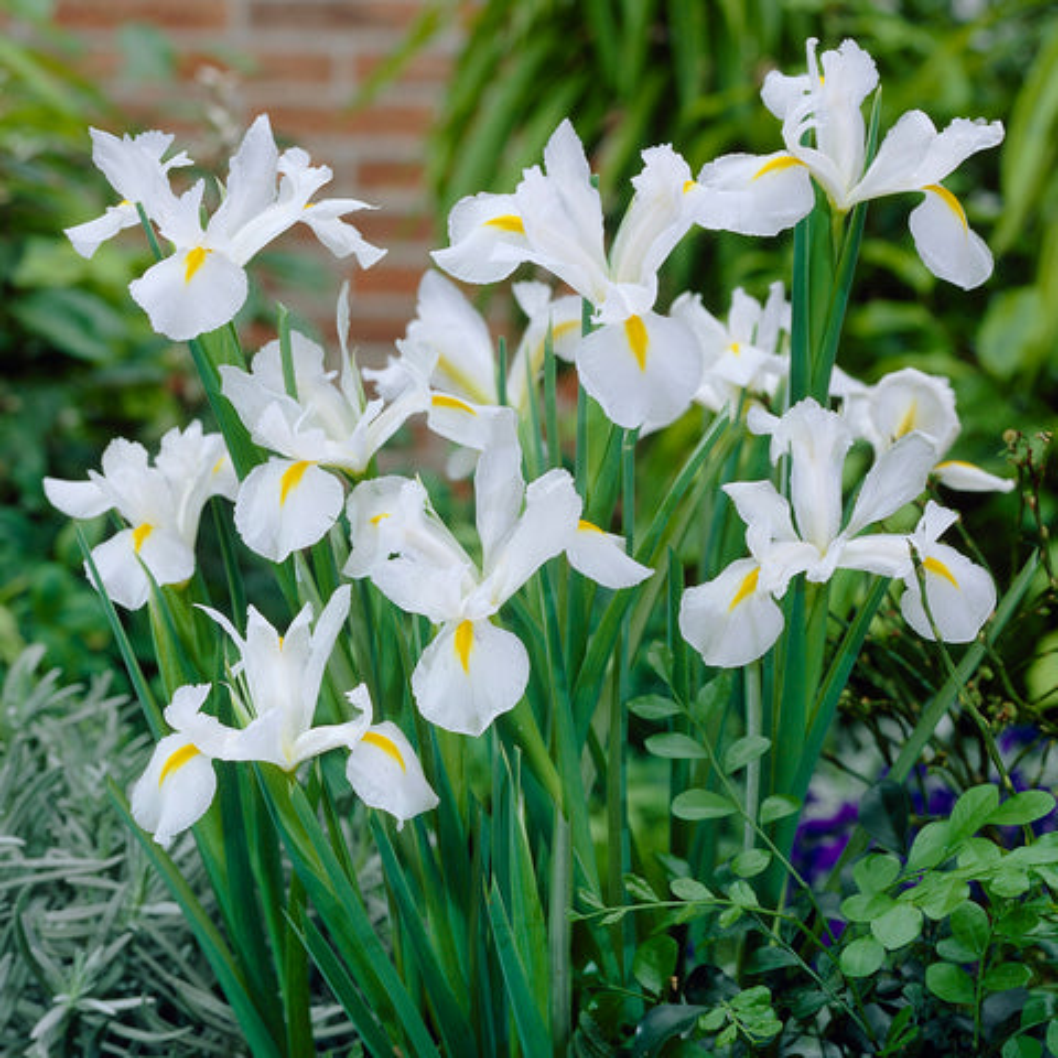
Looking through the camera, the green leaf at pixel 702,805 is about 70.0 centimetres away.
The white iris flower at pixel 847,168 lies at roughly 69.2 centimetres from the camera.
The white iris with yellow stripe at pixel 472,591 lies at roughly 65.6 centimetres from the camera.
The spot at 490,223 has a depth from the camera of 70.0 centimetres.
